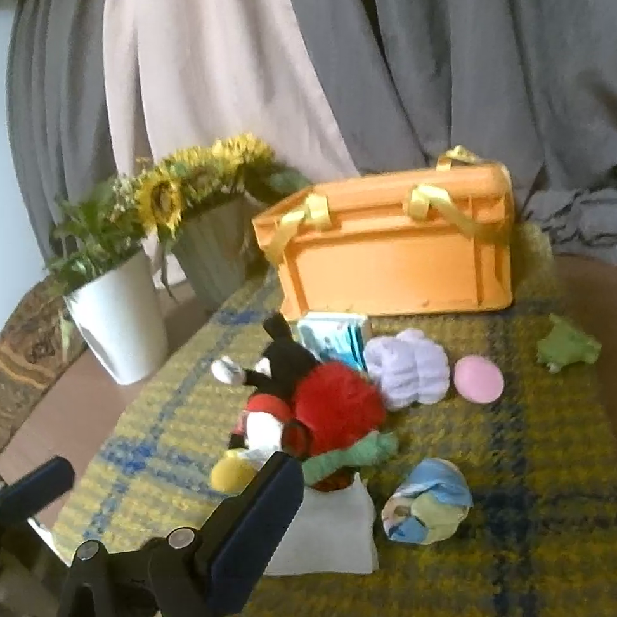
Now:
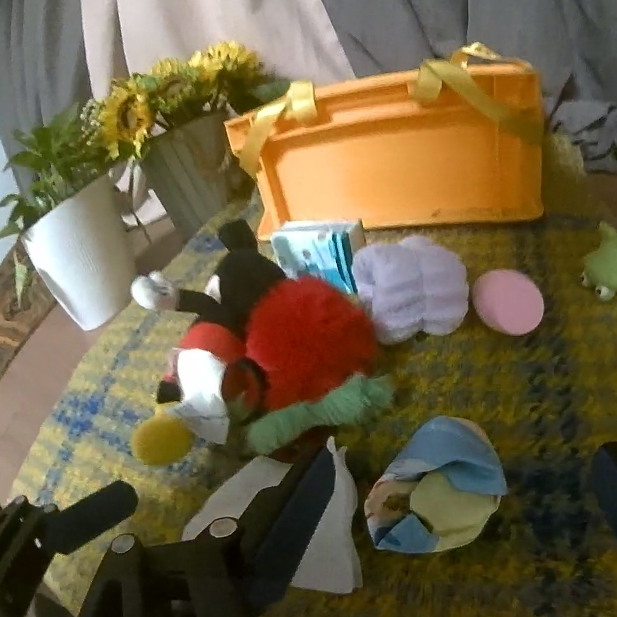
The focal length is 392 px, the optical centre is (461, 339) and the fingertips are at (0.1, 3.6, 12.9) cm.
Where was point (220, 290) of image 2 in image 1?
[271, 369]
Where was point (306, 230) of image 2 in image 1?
[326, 321]
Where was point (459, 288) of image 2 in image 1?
[443, 370]
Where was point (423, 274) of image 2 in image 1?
[417, 362]
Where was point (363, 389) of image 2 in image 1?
[377, 441]
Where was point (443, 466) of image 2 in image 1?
[431, 487]
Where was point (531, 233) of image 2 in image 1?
[502, 319]
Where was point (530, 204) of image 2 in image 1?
[501, 295]
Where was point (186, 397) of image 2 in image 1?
[253, 446]
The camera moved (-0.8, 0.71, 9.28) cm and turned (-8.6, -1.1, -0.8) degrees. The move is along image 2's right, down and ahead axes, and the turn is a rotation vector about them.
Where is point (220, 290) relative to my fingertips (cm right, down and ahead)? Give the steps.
Same point in image 1: (271, 369)
Lens distortion: too large to triangulate
Estimated depth: about 18.4 cm
Right of the camera: about -13.2 cm
Down from the camera: about -2.7 cm
Offset = (right, down, depth) - fingertips = (-13.2, -2.7, 18.4) - (0.1, 3.6, 12.9) = (-13.3, -6.3, 5.5) cm
Between the fingers? no
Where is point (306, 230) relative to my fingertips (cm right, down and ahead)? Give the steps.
Same point in image 1: (326, 321)
Lens distortion: too large to triangulate
Estimated depth: about 26.4 cm
Right of the camera: about -11.4 cm
Down from the camera: about -8.0 cm
Offset = (right, down, depth) - fingertips = (-11.4, -8.0, 26.4) - (0.1, 3.6, 12.9) = (-11.5, -11.6, 13.5) cm
Between the fingers? no
